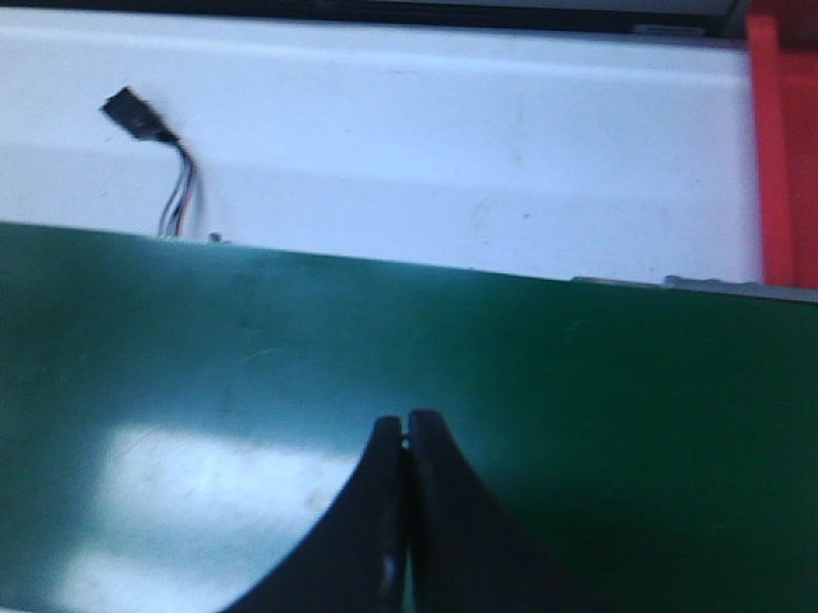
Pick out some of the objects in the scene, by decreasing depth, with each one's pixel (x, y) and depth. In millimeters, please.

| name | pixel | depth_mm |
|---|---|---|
| black cable connector | [129, 111] | 354 |
| red plastic bin | [782, 35] | 332 |

